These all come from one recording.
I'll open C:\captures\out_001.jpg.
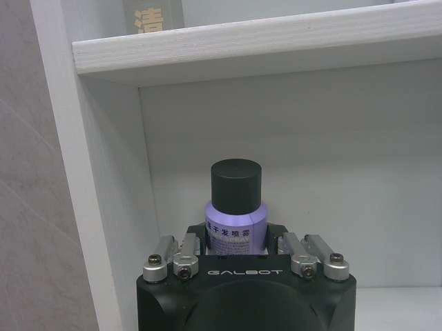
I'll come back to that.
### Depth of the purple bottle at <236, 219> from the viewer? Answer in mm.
174 mm

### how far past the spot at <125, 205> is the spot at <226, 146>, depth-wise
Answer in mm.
45 mm

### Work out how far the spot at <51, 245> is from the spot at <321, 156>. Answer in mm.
290 mm

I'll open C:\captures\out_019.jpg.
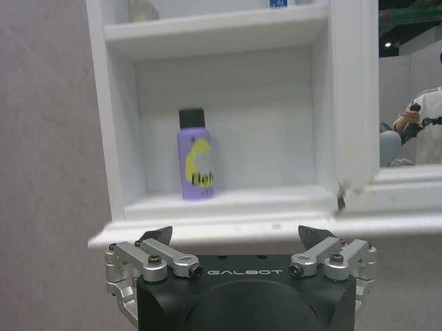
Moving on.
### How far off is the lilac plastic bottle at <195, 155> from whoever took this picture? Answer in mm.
353 mm

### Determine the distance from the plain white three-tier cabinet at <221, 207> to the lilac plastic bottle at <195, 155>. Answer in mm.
78 mm

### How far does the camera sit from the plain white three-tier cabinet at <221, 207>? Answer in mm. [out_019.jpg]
333 mm

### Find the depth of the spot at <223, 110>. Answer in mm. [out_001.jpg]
237 mm

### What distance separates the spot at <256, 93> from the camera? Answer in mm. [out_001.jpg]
232 mm

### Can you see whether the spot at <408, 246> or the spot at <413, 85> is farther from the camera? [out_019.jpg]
the spot at <408, 246>

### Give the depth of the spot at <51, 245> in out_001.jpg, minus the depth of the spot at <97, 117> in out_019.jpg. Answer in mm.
-148 mm

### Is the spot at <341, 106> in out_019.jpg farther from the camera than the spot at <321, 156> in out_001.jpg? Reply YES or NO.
YES

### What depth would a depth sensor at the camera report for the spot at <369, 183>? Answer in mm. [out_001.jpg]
240 mm

